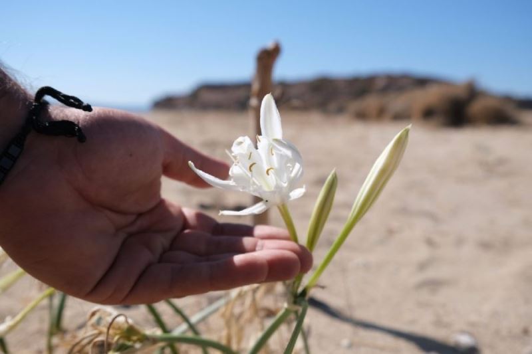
the white sea daffodil at (263, 165) grasp width (inches): 2.6
the green stem at (328, 257) overall length (inches): 2.0
